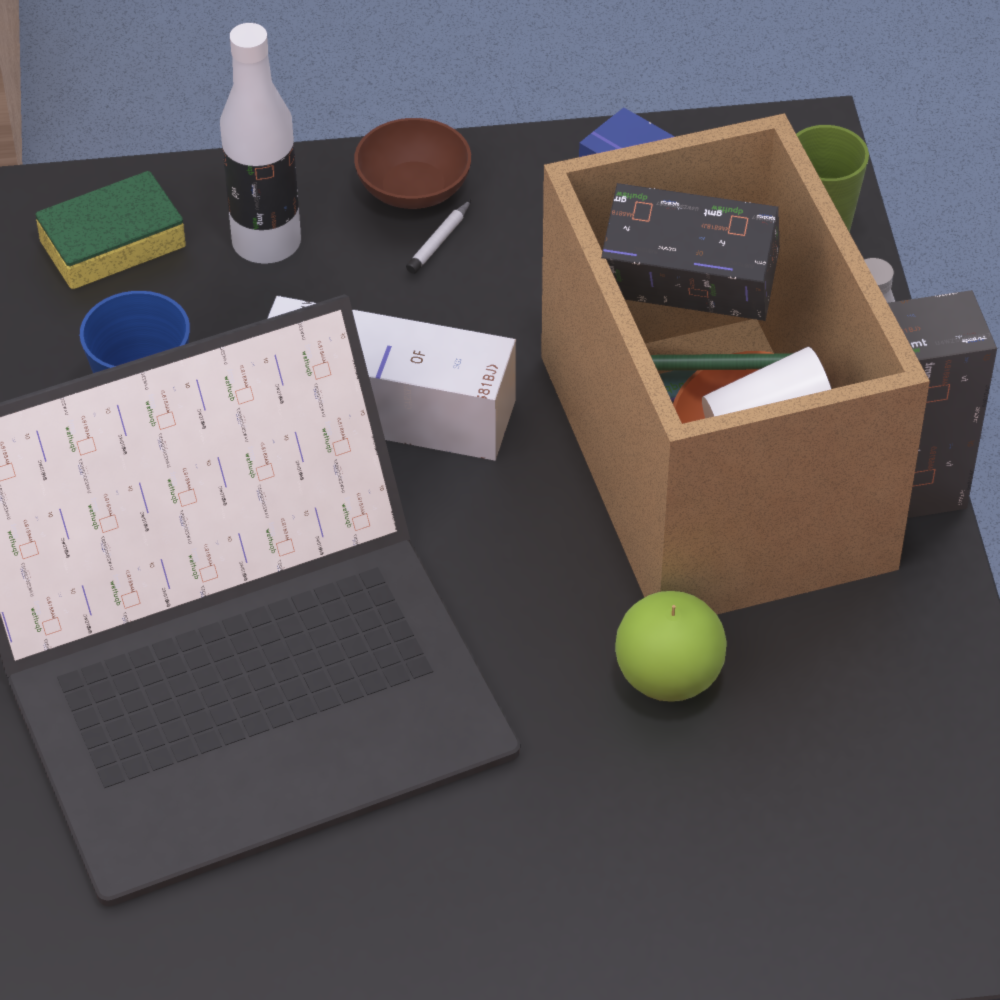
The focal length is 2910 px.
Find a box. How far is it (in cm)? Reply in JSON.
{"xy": [693, 251], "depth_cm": 219.5}
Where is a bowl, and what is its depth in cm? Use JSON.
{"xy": [412, 162], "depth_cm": 258.3}
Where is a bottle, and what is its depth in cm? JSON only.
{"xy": [258, 155], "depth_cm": 241.1}
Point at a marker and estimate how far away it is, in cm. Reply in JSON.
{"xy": [716, 361], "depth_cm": 225.7}
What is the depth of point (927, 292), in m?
3.517
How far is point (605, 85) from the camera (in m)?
3.757
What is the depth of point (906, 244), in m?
3.569
